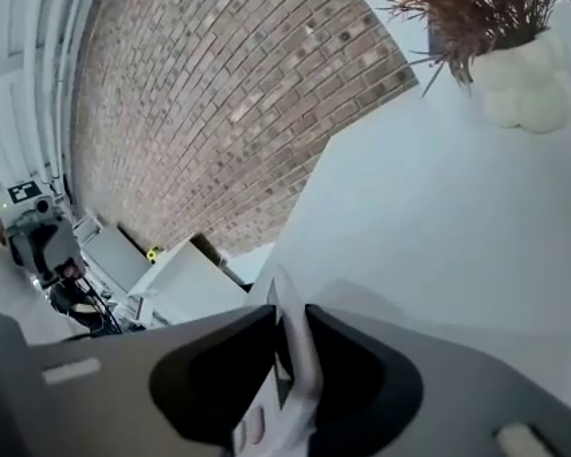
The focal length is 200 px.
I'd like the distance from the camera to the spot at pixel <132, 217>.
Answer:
Somewhere near 196.4 centimeters.
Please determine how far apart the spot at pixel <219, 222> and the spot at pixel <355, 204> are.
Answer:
Best guess: 133.4 centimeters.
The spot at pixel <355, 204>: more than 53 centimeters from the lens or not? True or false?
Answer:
False.
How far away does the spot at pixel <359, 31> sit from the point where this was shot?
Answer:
Depth: 50.6 centimeters.
